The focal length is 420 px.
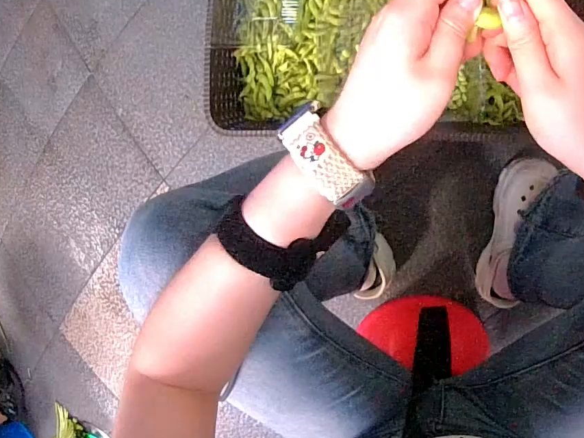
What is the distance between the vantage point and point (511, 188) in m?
0.603

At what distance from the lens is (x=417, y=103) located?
0.184 m

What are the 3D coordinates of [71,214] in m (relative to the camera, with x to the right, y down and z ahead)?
(-0.560, 0.003, 0.952)

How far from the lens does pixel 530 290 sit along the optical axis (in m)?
0.505

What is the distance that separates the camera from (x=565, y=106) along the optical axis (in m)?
0.167

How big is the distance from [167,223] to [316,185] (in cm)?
14.2

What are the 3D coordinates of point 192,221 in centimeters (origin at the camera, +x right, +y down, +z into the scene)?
(-7.4, 0.2, 30.5)

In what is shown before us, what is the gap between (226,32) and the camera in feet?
2.165

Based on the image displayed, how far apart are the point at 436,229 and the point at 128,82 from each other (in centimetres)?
68.7

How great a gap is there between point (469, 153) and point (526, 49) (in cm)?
51.6

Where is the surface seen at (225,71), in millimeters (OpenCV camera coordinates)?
(-118, -238, 666)

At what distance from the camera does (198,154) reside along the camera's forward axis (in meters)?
0.797

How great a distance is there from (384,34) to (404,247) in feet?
1.940

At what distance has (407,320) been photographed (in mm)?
710

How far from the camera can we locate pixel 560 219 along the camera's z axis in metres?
0.484

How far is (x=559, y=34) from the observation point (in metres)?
0.156
